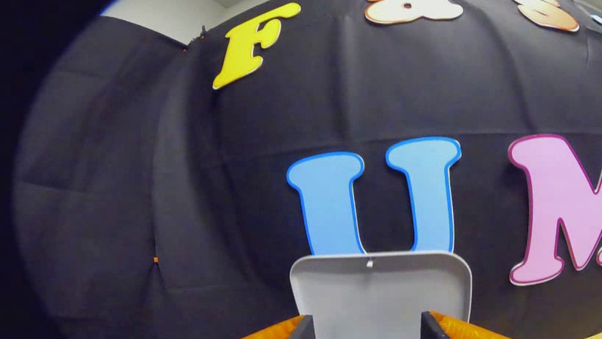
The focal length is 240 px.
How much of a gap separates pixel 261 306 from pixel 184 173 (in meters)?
0.495

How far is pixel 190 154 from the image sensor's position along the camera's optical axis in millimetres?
689

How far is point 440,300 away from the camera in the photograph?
0.165m

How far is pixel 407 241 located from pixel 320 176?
0.709 ft

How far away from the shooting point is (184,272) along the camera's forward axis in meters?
0.591

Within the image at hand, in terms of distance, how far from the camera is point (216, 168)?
0.635 m

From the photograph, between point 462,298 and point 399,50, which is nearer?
point 462,298

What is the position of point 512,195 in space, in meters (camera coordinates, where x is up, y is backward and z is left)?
(-0.036, -0.274, -0.346)

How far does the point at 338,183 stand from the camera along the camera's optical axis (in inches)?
17.38

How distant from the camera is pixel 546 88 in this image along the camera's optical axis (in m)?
0.251

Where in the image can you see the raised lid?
[380, 300]

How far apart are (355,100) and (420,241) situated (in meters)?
0.333

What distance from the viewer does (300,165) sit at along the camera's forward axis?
48.8cm

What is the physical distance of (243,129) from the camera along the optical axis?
23.42 inches

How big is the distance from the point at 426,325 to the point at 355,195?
1.083 feet

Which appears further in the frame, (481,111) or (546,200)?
(481,111)

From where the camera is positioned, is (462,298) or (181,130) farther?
(181,130)

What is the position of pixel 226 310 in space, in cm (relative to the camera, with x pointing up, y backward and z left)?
(-45.2, -57.0, 25.7)
